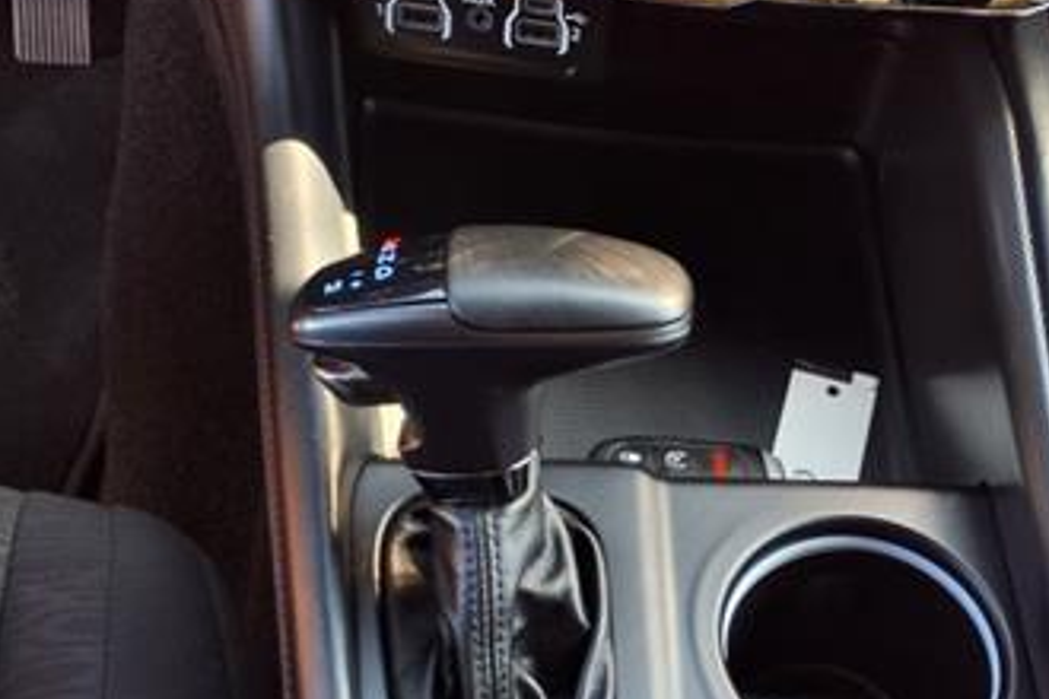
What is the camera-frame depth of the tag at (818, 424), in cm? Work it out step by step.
Edge pixels: (830, 371), (809, 481)
Real span across the view ≈ 3.8 cm
Apparent span = √((830 - 809)² + (481 - 371)²) = 112 px
Focal length ≈ 1590 px
Depth = focal length · real span / apparent span = 1590 · 3.8 / 112 = 53.9 cm
